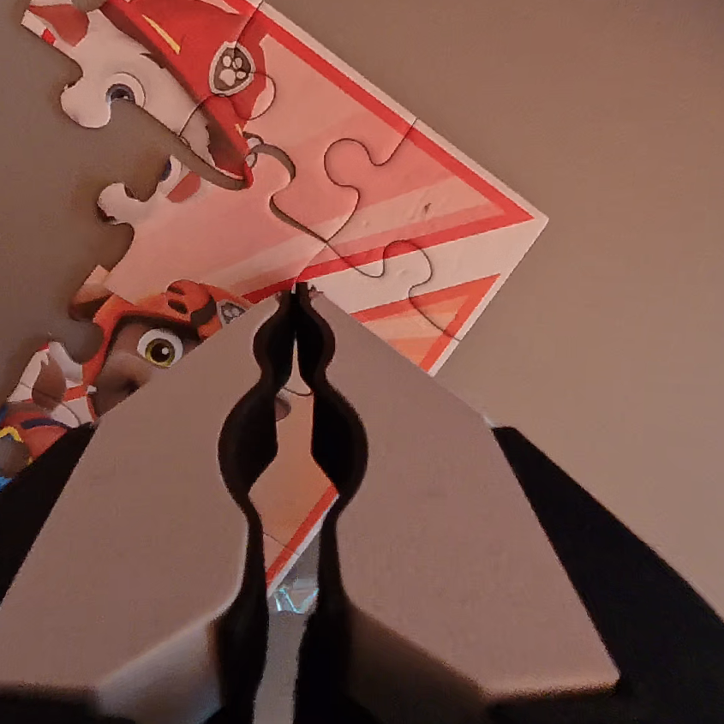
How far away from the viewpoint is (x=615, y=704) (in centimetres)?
6.5

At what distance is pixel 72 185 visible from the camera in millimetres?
145

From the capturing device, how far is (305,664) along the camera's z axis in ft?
0.572

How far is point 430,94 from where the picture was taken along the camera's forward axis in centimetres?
15.2

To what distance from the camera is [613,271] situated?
0.165 metres

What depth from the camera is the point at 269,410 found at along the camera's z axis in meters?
0.103

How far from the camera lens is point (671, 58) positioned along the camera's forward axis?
15.7cm

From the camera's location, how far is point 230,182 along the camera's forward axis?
150mm
